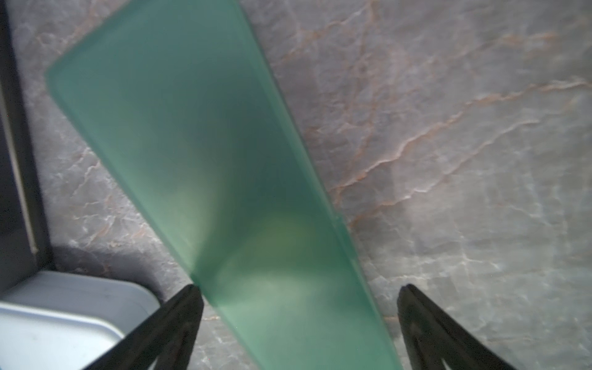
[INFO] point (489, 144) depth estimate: 4 in
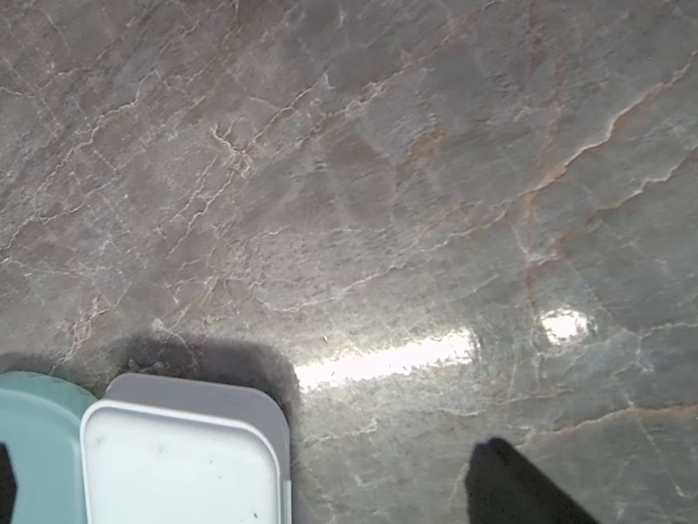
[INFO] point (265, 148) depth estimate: 8 in
